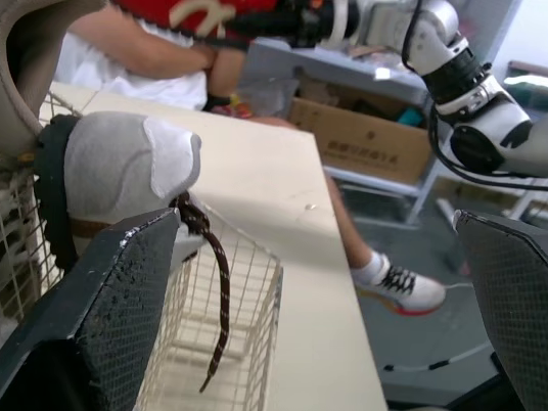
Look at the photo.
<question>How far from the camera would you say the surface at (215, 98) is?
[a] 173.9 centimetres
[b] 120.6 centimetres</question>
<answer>b</answer>
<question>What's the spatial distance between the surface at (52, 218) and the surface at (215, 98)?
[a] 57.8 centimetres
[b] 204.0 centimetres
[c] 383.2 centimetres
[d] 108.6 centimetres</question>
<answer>d</answer>
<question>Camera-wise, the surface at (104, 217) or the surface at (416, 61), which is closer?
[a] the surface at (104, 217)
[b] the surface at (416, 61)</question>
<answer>a</answer>
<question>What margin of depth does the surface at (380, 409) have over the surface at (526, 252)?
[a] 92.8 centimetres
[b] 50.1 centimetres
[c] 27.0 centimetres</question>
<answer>c</answer>
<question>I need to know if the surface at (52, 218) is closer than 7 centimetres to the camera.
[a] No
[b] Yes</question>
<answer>a</answer>
